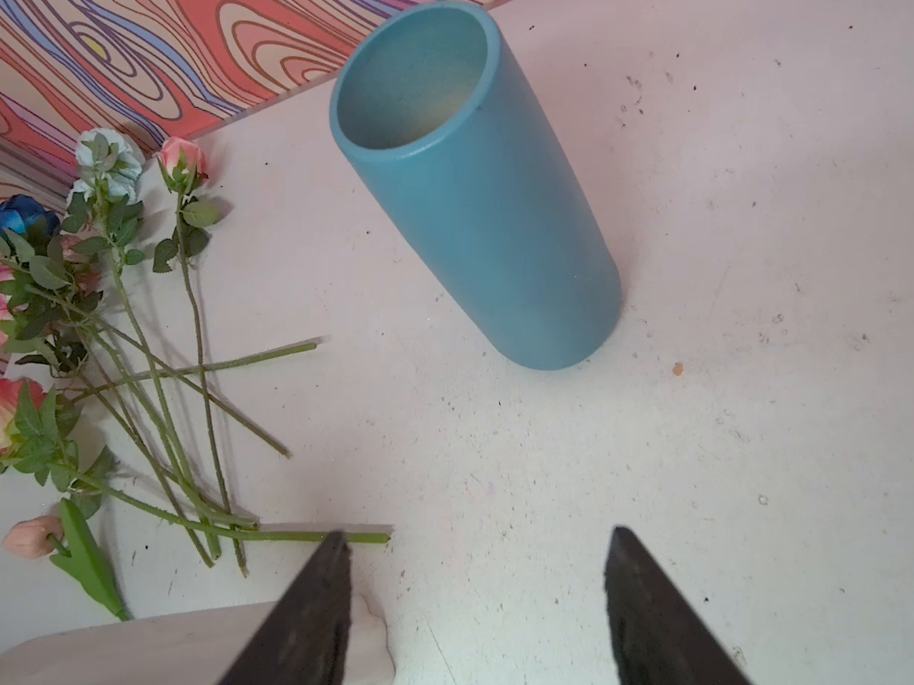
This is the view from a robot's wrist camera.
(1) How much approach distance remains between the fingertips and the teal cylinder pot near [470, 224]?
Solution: 126 millimeters.
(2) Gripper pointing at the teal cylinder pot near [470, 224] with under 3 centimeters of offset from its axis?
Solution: Yes.
